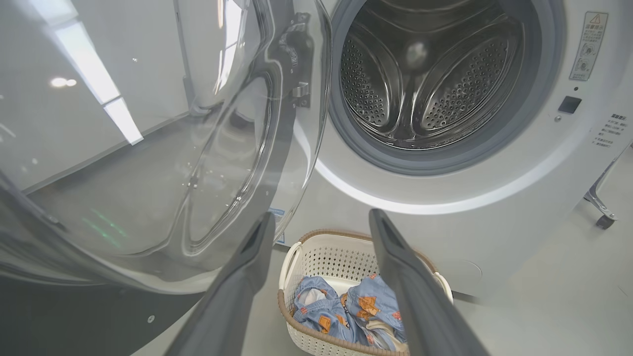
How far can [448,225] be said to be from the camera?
0.455 m

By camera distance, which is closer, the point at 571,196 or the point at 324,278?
the point at 571,196

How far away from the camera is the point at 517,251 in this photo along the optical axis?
0.447 meters

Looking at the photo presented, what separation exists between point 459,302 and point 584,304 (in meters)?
0.354

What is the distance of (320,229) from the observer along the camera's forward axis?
54.9cm

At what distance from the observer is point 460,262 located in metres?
0.496

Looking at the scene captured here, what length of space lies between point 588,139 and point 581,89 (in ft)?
0.233

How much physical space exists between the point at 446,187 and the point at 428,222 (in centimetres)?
7.6

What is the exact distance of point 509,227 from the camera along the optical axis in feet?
1.395

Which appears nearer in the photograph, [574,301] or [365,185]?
[365,185]

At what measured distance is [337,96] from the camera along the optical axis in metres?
0.400

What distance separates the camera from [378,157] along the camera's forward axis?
1.465ft

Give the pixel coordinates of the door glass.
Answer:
[173, 148]

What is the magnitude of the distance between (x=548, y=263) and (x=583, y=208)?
50.6cm

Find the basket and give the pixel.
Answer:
(296,316)

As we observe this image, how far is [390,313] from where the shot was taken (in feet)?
1.384

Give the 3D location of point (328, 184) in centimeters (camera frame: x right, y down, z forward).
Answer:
(2.3, 2.5, 48.2)

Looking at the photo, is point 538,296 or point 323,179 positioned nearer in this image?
point 323,179

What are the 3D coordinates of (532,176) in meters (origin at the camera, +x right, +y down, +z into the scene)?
(0.337, 0.007, 0.374)
